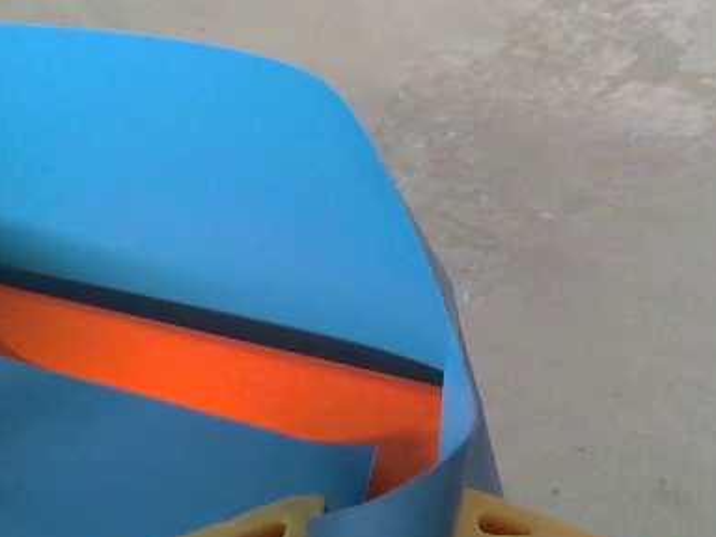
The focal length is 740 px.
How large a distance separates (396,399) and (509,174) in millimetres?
212

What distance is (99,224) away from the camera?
0.431 ft

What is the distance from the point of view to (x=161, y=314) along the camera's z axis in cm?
14.5

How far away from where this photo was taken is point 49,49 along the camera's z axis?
10.2 cm

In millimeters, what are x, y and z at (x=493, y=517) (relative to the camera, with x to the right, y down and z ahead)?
(15, 28, 83)

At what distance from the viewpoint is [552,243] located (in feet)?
0.937

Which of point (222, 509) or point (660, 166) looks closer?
point (222, 509)

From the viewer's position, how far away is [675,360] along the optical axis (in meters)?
0.250

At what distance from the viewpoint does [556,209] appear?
293 millimetres

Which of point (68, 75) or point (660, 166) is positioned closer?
point (68, 75)

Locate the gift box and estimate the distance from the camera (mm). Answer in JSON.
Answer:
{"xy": [198, 364], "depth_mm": 124}

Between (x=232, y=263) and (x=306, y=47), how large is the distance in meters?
0.279

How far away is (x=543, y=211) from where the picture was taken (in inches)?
11.59

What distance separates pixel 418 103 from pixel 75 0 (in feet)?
0.832

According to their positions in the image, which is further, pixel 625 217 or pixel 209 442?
pixel 625 217

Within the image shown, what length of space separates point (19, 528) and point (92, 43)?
0.245 ft

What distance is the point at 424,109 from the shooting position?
33.9 centimetres

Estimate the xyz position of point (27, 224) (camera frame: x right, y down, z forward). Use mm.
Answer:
(-61, -8, 137)

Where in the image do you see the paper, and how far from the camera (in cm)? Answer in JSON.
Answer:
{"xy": [105, 155], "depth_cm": 11.6}
